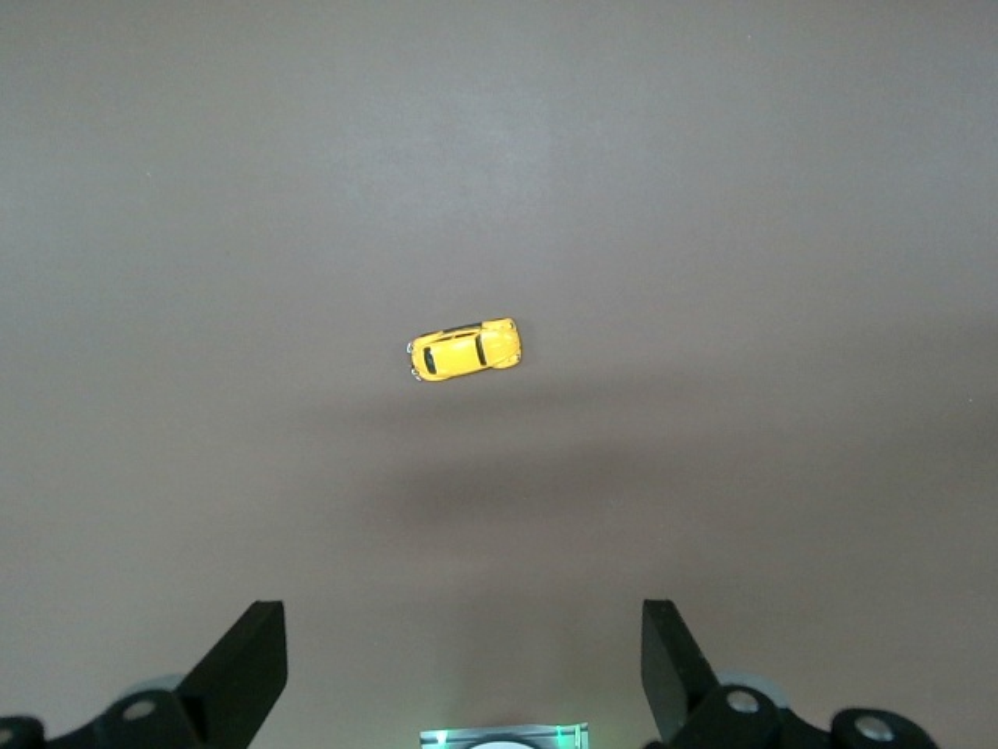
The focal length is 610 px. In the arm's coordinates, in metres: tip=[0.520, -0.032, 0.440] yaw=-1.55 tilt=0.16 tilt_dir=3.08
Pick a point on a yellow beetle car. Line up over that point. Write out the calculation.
Yellow beetle car: at (476, 347)
Going straight down, the gripper lands at: (498, 338)
Offset right in the image: about -0.021 m
Offset up in the image: about -0.007 m
Image right, in the arm's axes = (cos(yaw), sin(yaw)) = (cos(-1.55), sin(-1.55)) = (0.021, -1.000)
Image up, in the arm's axes = (-sin(yaw), cos(yaw)) = (1.000, 0.021)
Move = offset right * image right + offset up * image up = -0.021 * (0.021, -1.000) + (-0.007) * (1.000, 0.021) = (-0.007, 0.021) m
New position = tip + move = (0.520, -0.032) + (-0.007, 0.021) = (0.513, -0.011) m
Length of the move = sqrt((-0.007)^2 + 0.021^2) = 0.022 m
Lined up already (within 0.02 m)? 0.022 >= 0.02, so no
